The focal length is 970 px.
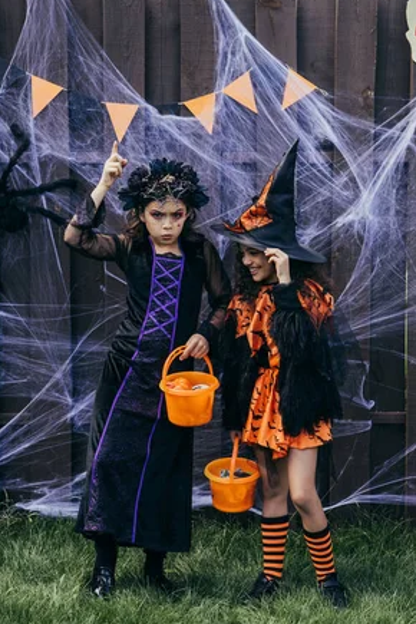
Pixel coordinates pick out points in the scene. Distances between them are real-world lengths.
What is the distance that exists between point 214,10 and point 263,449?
76.0 inches

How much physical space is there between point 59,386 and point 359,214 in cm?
155

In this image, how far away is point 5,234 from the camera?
4358 mm

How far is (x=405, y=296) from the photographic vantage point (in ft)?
14.2

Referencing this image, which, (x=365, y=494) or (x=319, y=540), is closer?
(x=319, y=540)

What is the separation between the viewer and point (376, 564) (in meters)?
4.08

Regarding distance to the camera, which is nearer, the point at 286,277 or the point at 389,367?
the point at 286,277

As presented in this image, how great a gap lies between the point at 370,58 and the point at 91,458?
2.09 metres

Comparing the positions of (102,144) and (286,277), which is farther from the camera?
(102,144)

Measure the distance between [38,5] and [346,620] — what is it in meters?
2.84

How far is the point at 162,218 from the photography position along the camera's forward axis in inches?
144

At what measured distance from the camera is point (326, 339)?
12.0 ft

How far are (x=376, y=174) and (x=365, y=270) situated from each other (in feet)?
1.40

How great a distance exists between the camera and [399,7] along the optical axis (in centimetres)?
424

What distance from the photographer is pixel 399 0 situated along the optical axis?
423 centimetres

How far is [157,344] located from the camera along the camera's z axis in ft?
12.2

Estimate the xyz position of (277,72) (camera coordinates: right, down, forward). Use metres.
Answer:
(0.31, -1.06, 4.26)

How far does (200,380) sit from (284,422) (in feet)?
1.15

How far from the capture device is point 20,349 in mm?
4423

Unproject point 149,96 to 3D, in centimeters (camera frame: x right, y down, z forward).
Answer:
(-26, -96, 434)

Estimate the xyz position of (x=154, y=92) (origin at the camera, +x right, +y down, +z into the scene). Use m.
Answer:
(-0.24, -0.98, 4.34)
